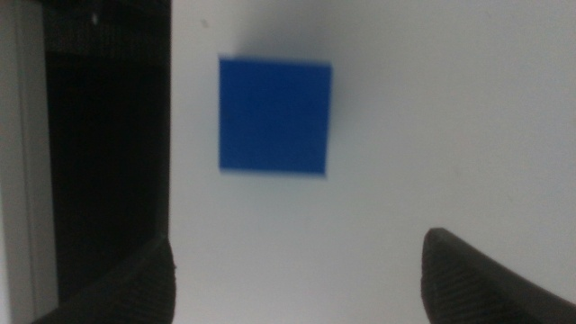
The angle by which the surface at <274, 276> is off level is 0 deg.
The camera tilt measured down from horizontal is 80 deg.
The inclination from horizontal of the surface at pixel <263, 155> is 4 deg.
